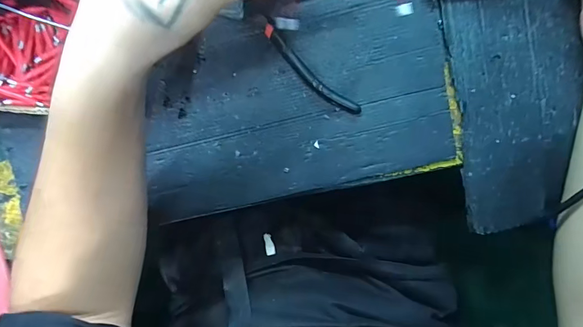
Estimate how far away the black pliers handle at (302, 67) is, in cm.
30.8
